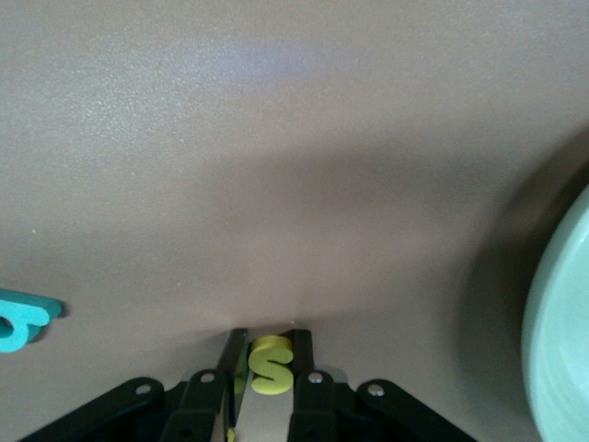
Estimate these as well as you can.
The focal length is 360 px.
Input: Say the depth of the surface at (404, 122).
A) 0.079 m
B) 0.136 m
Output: B)
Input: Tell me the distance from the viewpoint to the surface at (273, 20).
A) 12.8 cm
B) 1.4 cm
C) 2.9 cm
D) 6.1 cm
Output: A)
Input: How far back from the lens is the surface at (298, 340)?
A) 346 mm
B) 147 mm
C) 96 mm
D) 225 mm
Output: B)
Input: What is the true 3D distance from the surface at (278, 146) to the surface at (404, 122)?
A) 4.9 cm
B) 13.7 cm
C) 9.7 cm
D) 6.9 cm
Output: A)
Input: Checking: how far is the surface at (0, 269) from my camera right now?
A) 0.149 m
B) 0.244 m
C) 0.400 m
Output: A)
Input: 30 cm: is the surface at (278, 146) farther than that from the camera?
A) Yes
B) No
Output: B)
